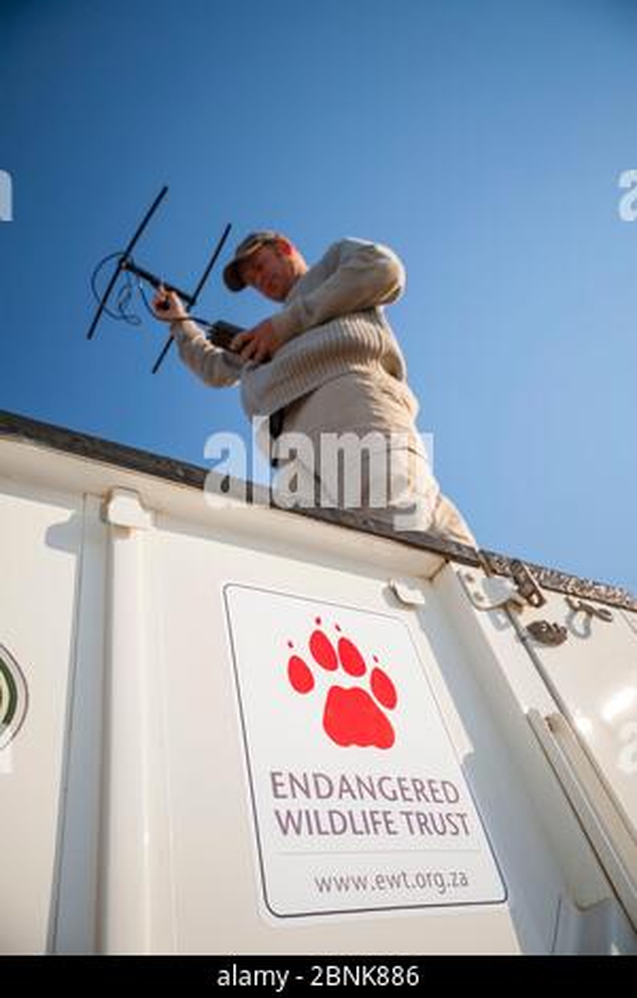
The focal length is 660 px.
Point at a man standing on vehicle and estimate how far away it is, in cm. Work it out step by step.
Pixel: (328, 376)
Edges: (243, 241), (459, 542)
Size in pixels = √((459 − 243)² + (542 − 241)²) = 370 px
Real size ≈ 106.4 cm
Depth = focal length × real size / size in pixels = 660 × 106.4 / 370 = 189.8 cm
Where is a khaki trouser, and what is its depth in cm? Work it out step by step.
Pixel: (379, 461)
Edges: (294, 404), (474, 544)
Size in pixels = √((474 − 294)² + (544 − 404)²) = 228 px
Real size ≈ 59.2 cm
Depth = focal length × real size / size in pixels = 660 × 59.2 / 228 = 171.4 cm
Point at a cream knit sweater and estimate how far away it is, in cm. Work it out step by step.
Pixel: (323, 330)
Edges: (207, 383), (404, 281)
Size in pixels = √((404 − 207)² + (383 − 281)²) = 222 px
Real size ≈ 65.4 cm
Depth = focal length × real size / size in pixels = 660 × 65.4 / 222 = 194.4 cm
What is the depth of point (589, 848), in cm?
94.4
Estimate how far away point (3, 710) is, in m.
0.802
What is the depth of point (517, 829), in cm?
96.7
